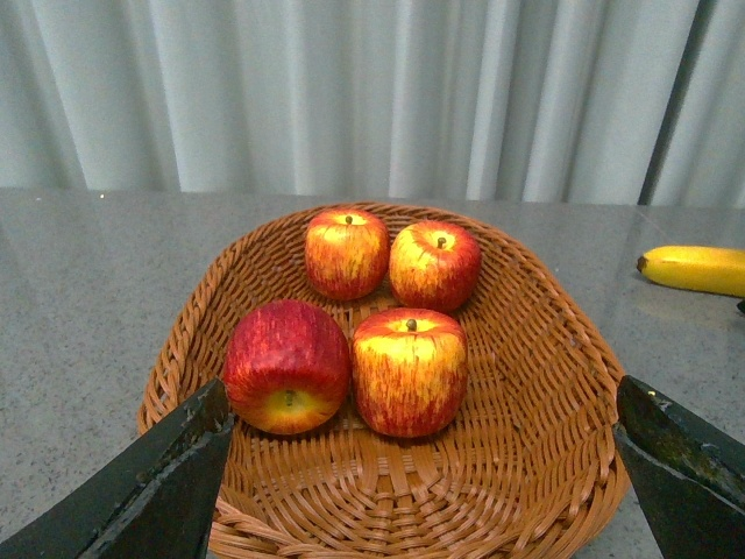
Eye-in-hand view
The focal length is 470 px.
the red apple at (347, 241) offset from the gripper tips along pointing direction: 24.9 centimetres
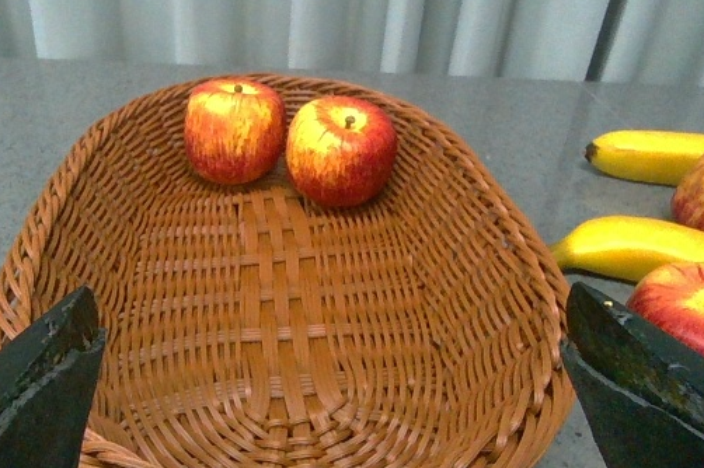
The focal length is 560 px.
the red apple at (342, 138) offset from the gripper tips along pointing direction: 22.7 centimetres
